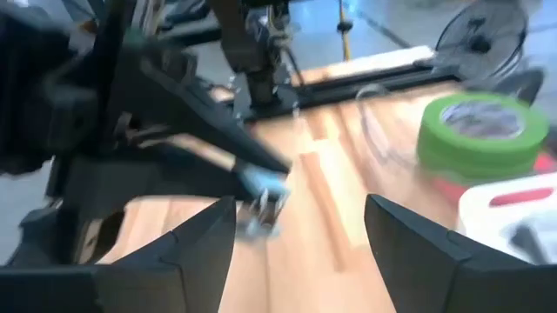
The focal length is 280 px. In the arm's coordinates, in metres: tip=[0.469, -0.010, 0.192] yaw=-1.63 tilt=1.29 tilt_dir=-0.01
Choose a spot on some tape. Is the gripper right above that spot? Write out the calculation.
Tape: at (479, 129)
Going straight down, the gripper lands: below the picture
Offset right in the picture: about 0.222 m
Offset up in the picture: about 0.225 m
Picture right, in the arm's axes = (cos(yaw), sin(yaw)) = (cos(-1.63), sin(-1.63)) = (-0.059, -0.998)
Picture up, in the arm's axes = (-sin(yaw), cos(yaw)) = (0.998, -0.059)
Move = offset right * picture right + offset up * picture up = 0.222 * (-0.059, -0.998) + 0.225 * (0.998, -0.059) = (0.211, -0.235) m
Target = tip + move = (0.469, -0.010) + (0.211, -0.235) = (0.680, -0.245) m
Length of the move = sqrt(0.211^2 + (-0.235)^2) = 0.316 m
Lined up (within 0.02 m)? 0.316 >= 0.02, so no
